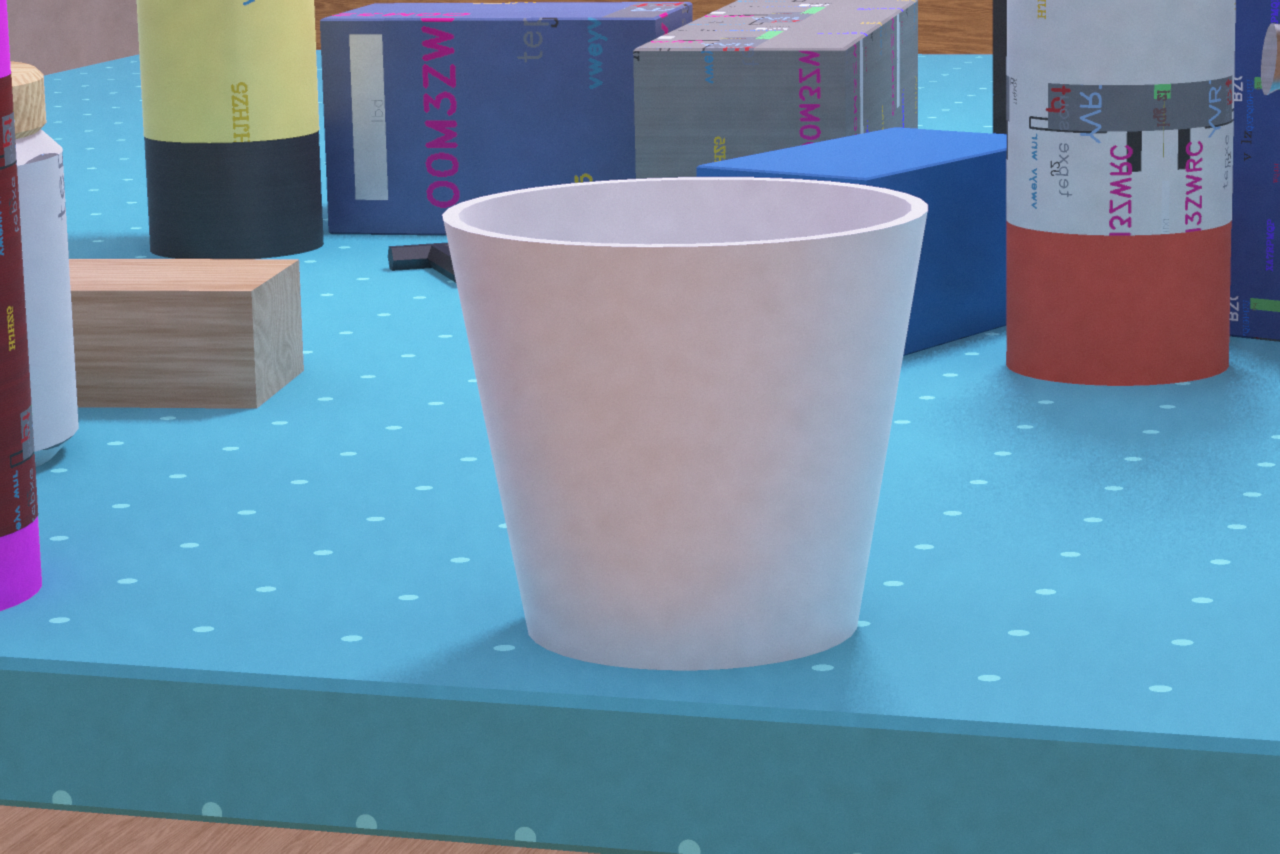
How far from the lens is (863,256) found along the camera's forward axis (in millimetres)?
580

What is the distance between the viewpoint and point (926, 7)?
4.274m

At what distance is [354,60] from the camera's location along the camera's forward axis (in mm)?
1126

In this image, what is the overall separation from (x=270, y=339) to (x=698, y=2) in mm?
3719

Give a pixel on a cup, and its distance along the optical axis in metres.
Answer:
(688, 405), 0.576 metres

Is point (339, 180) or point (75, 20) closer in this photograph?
point (339, 180)

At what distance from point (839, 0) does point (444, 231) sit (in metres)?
0.196

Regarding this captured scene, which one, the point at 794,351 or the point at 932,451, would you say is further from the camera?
the point at 932,451

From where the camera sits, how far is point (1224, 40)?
84.1 centimetres

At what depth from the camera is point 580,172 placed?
1118 mm

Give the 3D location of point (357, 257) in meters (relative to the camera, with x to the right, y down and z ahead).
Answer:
(-0.096, -0.057, 1.089)

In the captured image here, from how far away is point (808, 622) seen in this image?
1.970ft

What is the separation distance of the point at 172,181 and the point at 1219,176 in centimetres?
39.4

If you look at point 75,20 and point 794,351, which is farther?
point 75,20

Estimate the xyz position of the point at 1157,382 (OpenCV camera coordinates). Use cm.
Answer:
(13.6, -1.2, 84.8)

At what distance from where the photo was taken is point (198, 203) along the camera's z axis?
1.086 metres

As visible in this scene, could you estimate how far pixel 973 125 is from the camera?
142.3cm

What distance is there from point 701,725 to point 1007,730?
0.180 ft
